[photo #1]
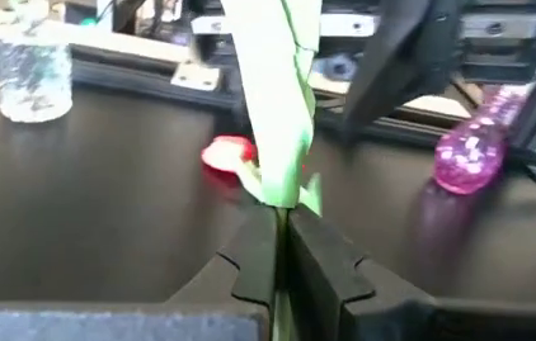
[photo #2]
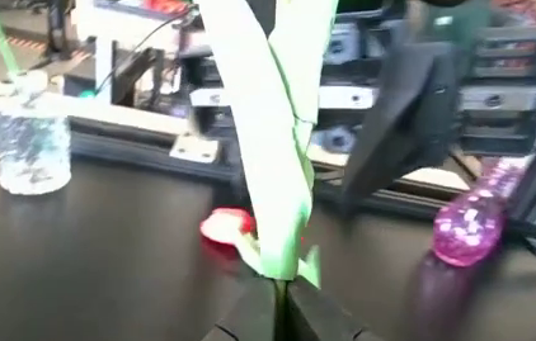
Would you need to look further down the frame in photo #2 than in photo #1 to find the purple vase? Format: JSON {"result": "yes"}
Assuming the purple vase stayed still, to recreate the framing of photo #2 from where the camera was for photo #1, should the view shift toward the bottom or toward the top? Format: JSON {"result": "toward the top"}
